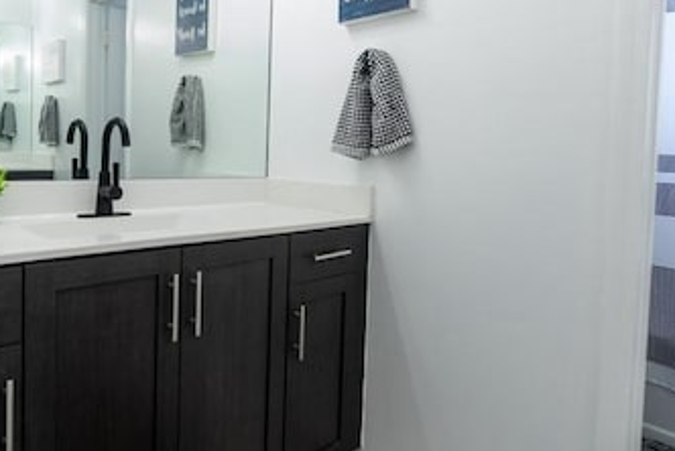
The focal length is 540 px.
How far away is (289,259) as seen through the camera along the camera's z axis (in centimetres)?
164

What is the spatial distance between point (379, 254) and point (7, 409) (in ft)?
3.82

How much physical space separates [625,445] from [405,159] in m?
0.96

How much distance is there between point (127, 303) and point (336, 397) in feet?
2.91

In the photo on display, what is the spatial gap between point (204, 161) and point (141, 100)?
0.34 m

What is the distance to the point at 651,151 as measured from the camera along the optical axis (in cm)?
132

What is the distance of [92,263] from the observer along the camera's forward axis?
1.20 m

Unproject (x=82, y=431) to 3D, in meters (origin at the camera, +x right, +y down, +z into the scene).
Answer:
(-0.58, 0.46, 1.24)

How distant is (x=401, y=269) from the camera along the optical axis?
182cm

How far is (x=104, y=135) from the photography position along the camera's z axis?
1.77 m

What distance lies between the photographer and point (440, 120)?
65.1 inches

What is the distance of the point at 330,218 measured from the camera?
1842 mm

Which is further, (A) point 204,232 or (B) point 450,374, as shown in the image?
(B) point 450,374

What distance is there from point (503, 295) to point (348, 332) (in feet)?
1.84

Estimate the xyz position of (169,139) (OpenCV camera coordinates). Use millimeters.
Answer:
(-649, -338, 2004)

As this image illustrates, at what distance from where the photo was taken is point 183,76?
2030 millimetres

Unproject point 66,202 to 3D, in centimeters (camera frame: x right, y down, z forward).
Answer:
(-89, -8, 171)

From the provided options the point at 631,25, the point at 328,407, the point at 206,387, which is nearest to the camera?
the point at 631,25

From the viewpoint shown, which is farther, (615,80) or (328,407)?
(328,407)

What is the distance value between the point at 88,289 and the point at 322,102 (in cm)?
111

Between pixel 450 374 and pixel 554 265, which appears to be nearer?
pixel 554 265

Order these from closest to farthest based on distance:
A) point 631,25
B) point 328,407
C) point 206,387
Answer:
point 631,25, point 206,387, point 328,407

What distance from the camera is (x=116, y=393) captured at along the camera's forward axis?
4.23ft
